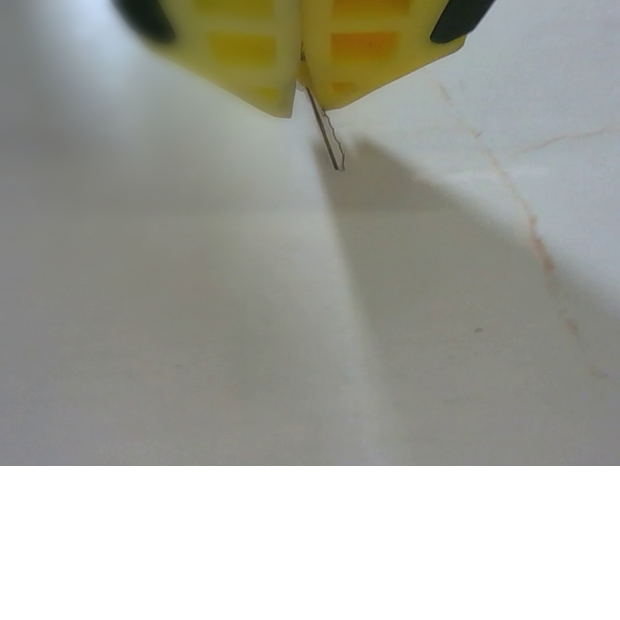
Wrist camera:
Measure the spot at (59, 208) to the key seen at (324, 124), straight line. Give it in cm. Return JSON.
{"value_cm": 6.5}
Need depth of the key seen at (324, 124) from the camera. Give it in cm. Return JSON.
{"value_cm": 10.0}
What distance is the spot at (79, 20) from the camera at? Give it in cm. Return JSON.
{"value_cm": 10.7}
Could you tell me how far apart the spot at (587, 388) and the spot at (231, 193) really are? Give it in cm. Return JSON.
{"value_cm": 8.7}
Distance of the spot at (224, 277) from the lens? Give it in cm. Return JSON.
{"value_cm": 8.9}
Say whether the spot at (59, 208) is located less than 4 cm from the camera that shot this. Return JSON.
{"value": false}
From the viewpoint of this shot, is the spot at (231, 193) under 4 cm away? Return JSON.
{"value": false}
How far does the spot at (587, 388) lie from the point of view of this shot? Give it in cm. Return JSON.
{"value_cm": 8.4}
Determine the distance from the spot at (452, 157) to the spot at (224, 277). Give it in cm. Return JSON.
{"value_cm": 6.0}
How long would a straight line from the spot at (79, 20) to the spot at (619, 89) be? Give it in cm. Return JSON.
{"value_cm": 14.2}
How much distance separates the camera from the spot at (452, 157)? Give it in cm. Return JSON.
{"value_cm": 9.8}
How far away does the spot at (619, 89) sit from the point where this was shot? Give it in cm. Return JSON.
{"value_cm": 10.4}
